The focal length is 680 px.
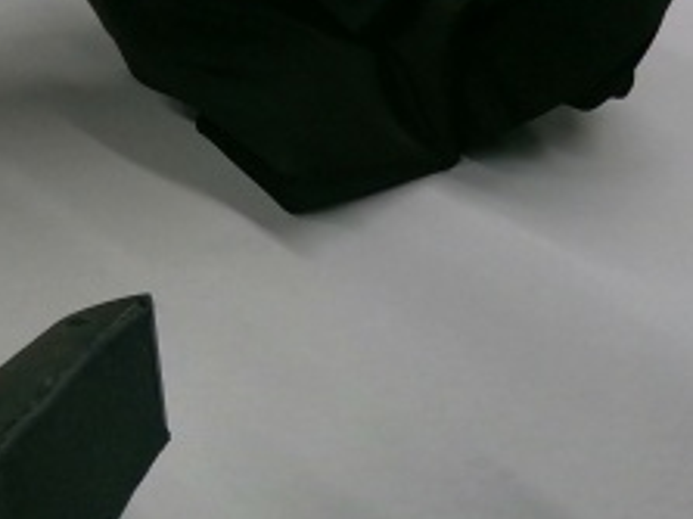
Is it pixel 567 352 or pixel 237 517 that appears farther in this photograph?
pixel 567 352

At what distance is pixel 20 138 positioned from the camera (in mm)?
204

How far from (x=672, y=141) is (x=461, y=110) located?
80mm

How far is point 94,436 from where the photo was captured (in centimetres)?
7.4

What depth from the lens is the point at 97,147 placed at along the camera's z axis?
202 mm

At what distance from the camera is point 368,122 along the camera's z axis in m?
0.184

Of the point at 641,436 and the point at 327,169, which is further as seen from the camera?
the point at 327,169

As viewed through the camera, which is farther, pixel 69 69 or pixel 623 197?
pixel 69 69

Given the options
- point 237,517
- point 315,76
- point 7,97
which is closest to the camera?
point 237,517

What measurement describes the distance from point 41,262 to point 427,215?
0.322 feet

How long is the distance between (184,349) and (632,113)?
16.5 centimetres

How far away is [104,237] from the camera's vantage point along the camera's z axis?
6.97 inches

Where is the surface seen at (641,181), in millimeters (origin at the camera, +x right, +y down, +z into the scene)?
(89, -23, 198)

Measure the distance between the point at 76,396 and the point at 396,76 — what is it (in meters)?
0.134

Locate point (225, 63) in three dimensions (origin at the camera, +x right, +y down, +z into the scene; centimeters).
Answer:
(-3.1, -5.1, 17.8)

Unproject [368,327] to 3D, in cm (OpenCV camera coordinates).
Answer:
(0.5, 1.6, 15.8)

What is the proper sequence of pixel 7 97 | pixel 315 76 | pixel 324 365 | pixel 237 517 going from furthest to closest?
1. pixel 7 97
2. pixel 315 76
3. pixel 324 365
4. pixel 237 517

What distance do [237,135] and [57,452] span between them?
126mm

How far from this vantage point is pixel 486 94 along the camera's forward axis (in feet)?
0.594

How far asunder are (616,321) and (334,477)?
79 millimetres

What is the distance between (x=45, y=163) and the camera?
0.196 meters

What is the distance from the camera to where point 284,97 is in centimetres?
17.9

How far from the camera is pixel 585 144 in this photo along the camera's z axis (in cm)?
21.0
